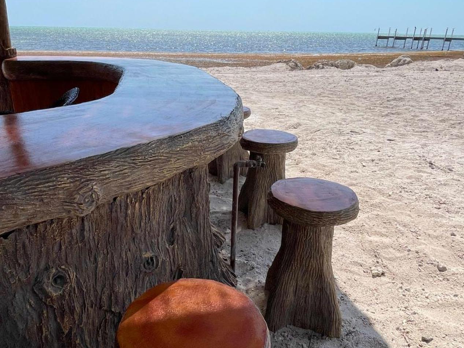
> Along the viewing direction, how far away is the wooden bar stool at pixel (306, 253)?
roughly 201.1 cm
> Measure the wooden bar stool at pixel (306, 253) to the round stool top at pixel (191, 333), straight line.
roughly 104.9 cm
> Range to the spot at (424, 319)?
roughly 210.9 cm
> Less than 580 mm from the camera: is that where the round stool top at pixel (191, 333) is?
nope
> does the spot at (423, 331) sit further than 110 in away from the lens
nope
